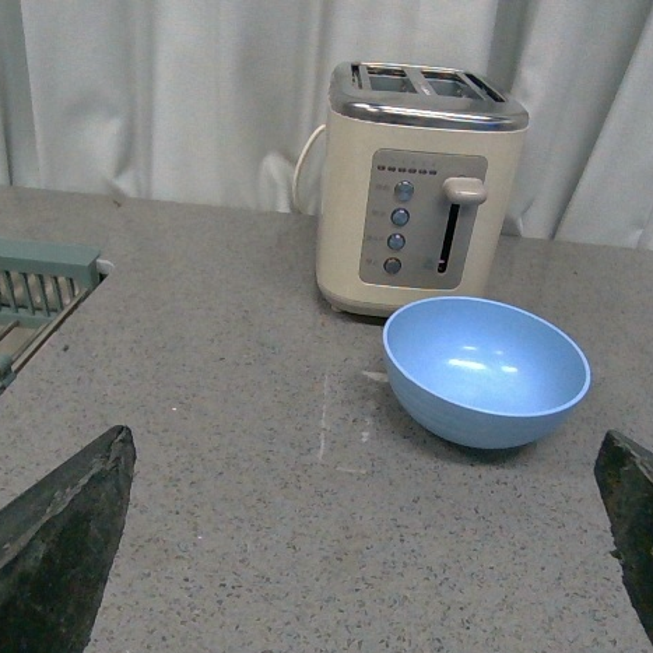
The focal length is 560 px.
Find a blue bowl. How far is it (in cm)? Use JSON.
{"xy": [487, 376], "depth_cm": 42.7}
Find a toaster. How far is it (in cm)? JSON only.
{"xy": [425, 140], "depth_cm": 40.3}
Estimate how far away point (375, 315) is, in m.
0.493
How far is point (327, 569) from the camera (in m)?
0.291
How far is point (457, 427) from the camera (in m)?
0.338
